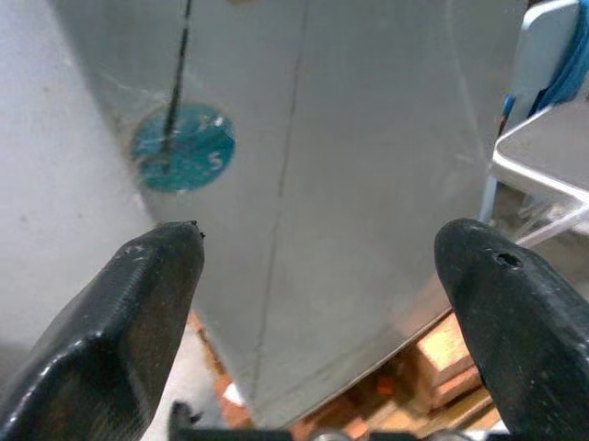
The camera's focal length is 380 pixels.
delta depth the spot at (x=109, y=99) vs the spot at (x=532, y=404) in inches? Tell me briefly.
The gap is 6.1 inches.

delta depth the spot at (x=272, y=210) vs the spot at (x=175, y=299) in inches? Tell me briefly.
The gap is 10.1 inches.

delta depth the spot at (x=258, y=387) vs the spot at (x=363, y=43) in inches? Tell me briefly.
The gap is 8.0 inches.

